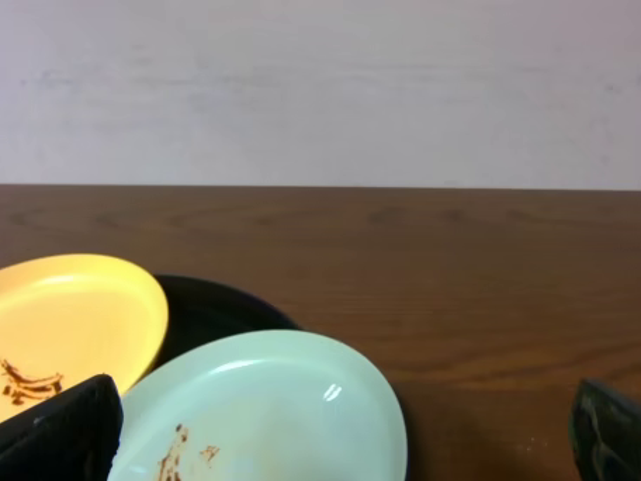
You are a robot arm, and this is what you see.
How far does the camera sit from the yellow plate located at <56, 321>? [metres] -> Around 0.33 meters.
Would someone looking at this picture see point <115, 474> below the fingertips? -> Yes.
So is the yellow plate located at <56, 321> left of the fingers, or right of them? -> Easy: left.
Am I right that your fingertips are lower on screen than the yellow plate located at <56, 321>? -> Yes.
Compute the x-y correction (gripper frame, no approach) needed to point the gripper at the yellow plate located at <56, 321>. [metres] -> Move the gripper 0.21 meters to the left and 0.11 meters down.
